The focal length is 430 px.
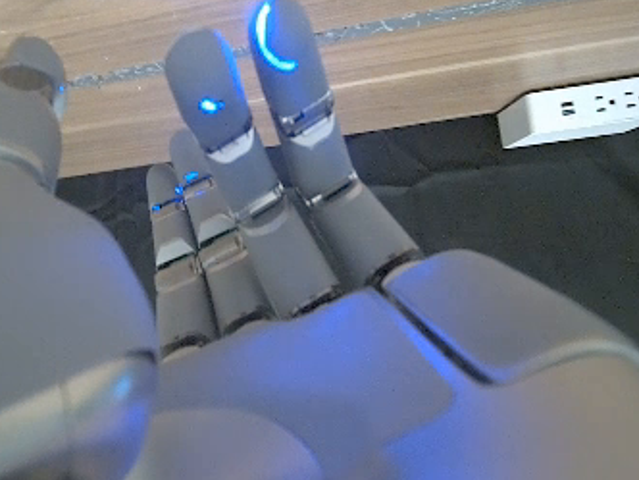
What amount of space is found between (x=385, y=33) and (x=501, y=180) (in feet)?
1.052

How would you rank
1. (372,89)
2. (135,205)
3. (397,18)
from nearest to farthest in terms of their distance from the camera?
(397,18) < (372,89) < (135,205)

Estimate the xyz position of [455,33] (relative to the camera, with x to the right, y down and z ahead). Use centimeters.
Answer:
(10.0, -14.5, 35.0)

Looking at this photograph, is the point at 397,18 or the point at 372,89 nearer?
the point at 397,18

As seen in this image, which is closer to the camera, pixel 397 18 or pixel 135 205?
pixel 397 18

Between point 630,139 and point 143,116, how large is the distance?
56.1cm

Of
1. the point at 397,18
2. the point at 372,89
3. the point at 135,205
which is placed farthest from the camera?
the point at 135,205

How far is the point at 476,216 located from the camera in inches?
22.90

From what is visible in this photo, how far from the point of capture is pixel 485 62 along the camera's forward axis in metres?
0.420

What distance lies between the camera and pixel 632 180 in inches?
22.96

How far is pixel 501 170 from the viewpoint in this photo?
590 mm

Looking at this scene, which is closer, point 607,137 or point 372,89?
point 372,89

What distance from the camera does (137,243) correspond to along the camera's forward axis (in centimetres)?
55.2

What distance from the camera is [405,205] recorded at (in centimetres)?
57.7

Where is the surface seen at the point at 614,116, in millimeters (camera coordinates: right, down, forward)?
(312, -124, 534)

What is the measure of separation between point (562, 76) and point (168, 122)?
40.9 cm

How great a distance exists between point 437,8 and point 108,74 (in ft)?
0.789

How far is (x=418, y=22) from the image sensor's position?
1.060 feet

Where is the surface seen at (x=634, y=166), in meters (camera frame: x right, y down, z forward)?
(0.358, -0.081, 0.583)

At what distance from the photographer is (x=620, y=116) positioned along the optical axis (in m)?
0.535

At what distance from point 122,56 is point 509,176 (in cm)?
48.2

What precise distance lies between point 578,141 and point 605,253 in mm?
127

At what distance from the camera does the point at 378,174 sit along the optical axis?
1.898 feet
